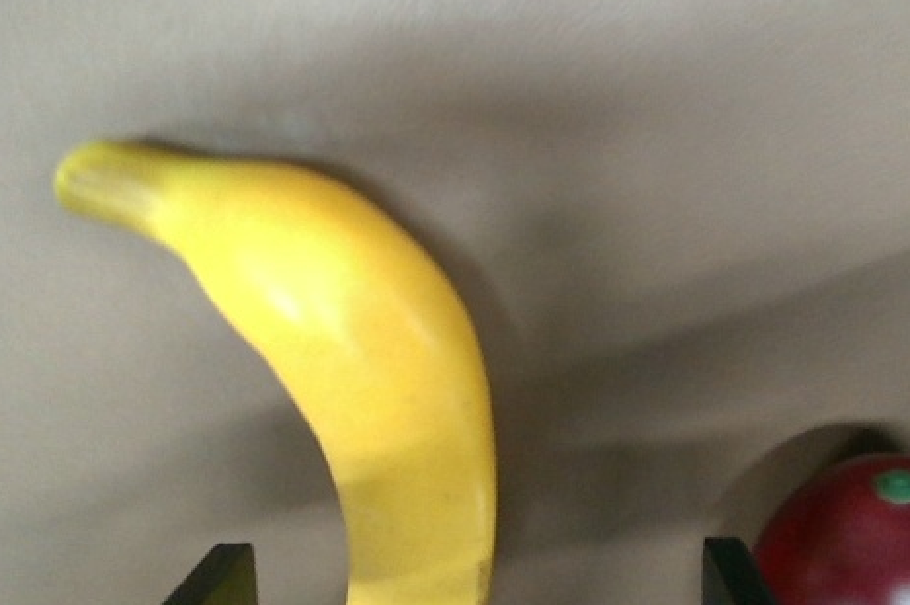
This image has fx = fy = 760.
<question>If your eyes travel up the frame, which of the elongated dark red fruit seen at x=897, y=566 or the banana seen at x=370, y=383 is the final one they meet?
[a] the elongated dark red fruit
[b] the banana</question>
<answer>[b]</answer>
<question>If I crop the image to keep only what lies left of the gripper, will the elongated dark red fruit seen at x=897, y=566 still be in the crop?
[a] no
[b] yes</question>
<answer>[a]</answer>
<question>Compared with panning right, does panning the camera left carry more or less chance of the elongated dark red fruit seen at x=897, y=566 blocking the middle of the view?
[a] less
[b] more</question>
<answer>[a]</answer>
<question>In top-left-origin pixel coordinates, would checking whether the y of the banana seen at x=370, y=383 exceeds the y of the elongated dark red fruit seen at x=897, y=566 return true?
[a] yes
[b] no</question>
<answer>[b]</answer>
